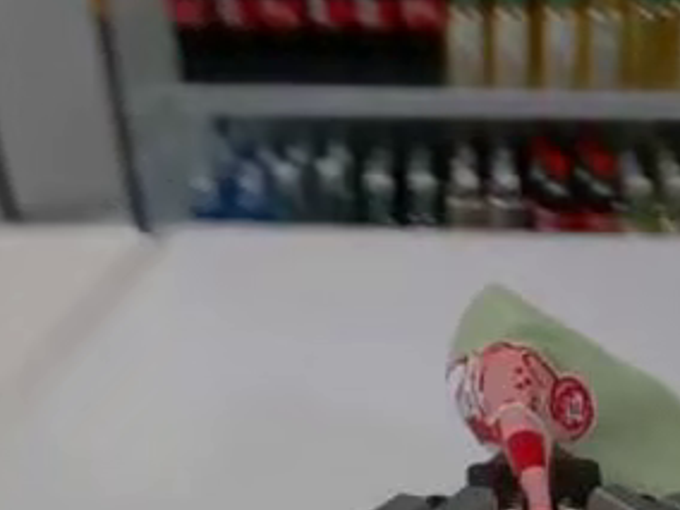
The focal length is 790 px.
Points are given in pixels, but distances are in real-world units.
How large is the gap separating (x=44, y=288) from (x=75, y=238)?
0.243 ft

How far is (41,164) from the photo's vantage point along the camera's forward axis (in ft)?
7.09

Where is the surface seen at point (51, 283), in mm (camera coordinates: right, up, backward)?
(-187, -20, -566)

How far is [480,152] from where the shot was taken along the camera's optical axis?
57.47 inches

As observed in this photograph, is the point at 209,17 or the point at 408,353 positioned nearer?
the point at 408,353

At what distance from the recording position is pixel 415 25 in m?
1.24

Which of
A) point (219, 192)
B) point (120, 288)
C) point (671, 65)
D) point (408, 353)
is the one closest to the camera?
point (408, 353)

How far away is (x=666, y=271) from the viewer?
523 mm

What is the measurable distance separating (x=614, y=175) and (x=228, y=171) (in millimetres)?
675

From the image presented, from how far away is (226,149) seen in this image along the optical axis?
152.3cm

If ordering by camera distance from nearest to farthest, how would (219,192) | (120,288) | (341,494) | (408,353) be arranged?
1. (341,494)
2. (408,353)
3. (120,288)
4. (219,192)

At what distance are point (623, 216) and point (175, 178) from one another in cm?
80.6

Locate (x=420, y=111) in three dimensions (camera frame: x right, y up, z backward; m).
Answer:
(0.130, 0.226, -1.258)

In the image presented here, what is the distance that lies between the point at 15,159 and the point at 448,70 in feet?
4.36

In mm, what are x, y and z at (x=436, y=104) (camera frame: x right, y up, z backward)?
(155, 236, -1244)

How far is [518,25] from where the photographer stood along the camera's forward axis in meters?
1.21

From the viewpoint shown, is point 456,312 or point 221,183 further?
point 221,183

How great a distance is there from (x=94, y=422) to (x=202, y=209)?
98.7 cm

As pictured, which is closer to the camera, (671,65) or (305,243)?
(305,243)

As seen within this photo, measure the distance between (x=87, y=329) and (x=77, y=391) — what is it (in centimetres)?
6.6

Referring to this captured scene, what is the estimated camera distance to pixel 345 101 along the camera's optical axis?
4.150ft

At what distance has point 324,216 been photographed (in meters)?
1.38

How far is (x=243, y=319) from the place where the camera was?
505 millimetres
